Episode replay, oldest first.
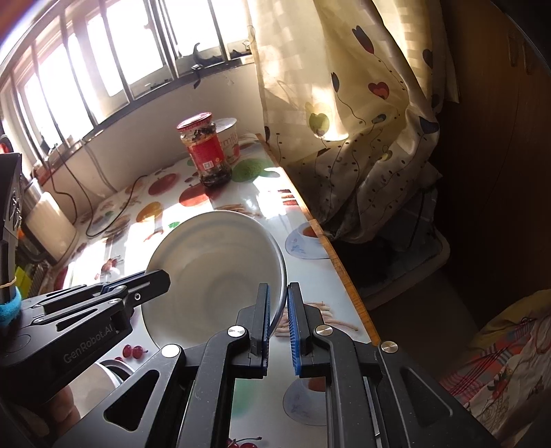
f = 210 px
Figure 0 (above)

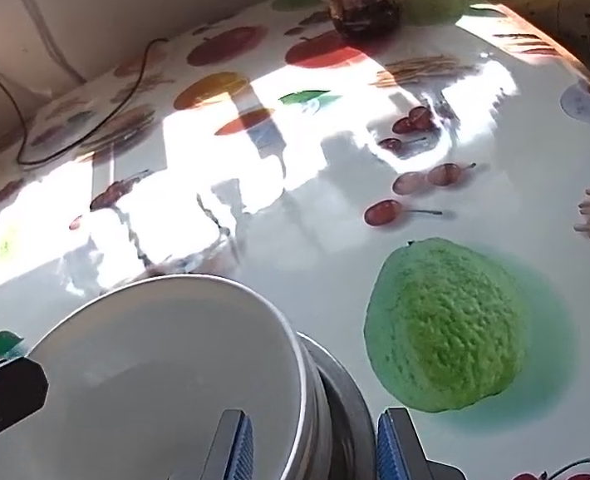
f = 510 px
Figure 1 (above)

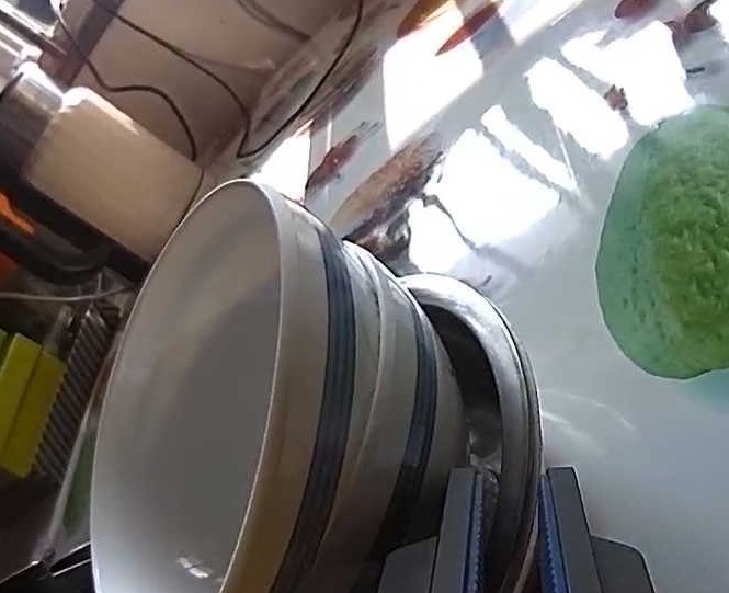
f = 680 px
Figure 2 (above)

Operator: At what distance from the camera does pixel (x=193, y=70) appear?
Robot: around 0.747 m
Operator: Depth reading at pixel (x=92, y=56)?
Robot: around 0.741 m
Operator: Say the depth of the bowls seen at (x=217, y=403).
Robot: around 0.184 m
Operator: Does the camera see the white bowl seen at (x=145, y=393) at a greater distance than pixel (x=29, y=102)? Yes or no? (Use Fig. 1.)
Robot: no
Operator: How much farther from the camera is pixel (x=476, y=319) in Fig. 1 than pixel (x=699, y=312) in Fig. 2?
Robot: 0.059 m
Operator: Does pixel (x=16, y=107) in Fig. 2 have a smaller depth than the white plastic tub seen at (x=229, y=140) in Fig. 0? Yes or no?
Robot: no
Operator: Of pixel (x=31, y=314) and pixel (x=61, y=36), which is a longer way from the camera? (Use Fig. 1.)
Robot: pixel (x=61, y=36)
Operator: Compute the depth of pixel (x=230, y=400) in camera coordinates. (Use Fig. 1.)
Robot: around 0.148 m
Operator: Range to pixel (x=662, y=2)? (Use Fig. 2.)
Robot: around 0.224 m
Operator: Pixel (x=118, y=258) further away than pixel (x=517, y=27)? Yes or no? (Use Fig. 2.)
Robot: yes
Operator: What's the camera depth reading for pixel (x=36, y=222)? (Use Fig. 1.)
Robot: around 0.415 m
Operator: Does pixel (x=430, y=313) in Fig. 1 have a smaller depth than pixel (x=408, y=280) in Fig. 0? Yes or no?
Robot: yes
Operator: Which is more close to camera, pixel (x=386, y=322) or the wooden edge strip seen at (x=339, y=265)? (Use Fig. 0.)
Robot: the wooden edge strip seen at (x=339, y=265)
